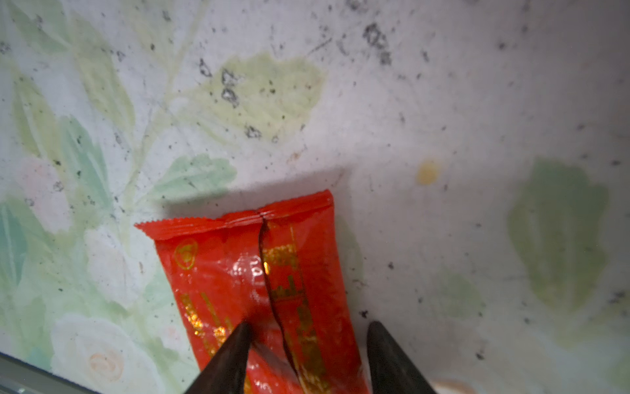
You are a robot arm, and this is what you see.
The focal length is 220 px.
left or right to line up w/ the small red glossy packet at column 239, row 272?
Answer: left
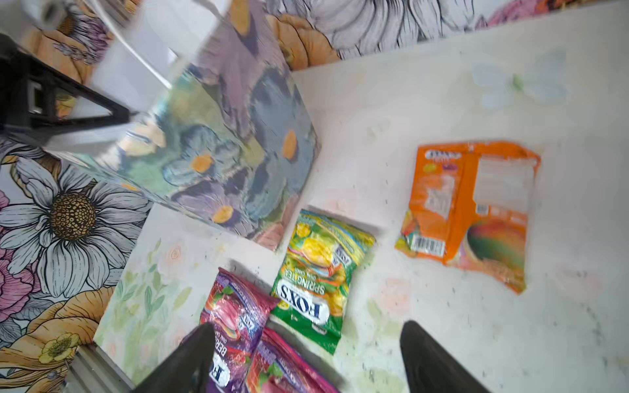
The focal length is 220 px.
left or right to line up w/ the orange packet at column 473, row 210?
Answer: right
